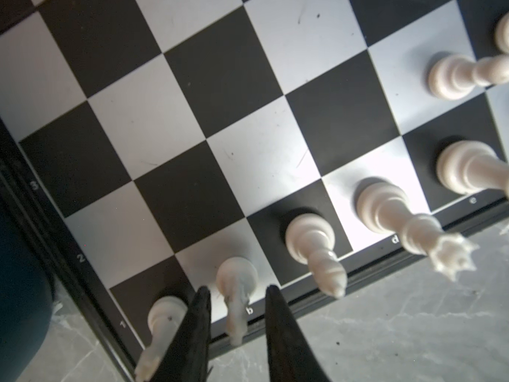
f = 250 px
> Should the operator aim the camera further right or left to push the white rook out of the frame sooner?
right
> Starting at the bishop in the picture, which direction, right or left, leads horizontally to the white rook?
left
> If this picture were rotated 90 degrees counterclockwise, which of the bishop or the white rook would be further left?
the bishop
